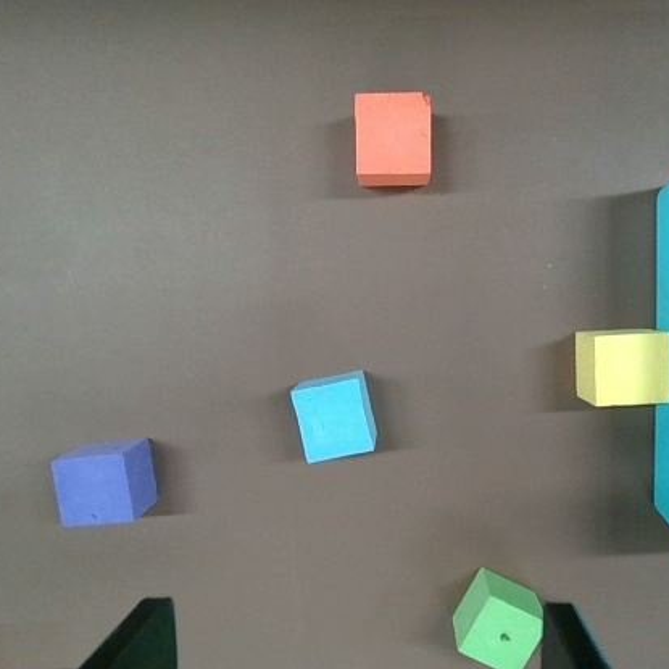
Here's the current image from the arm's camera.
For my lab report, what is the width of the blue block at 331,407? [inches] Reply in plain English.
=> Approximately 2.4 inches.
How far is the resting block at 500,616 away from the blue block at 331,407? [inches] Reply in plain English.
=> roughly 9.3 inches
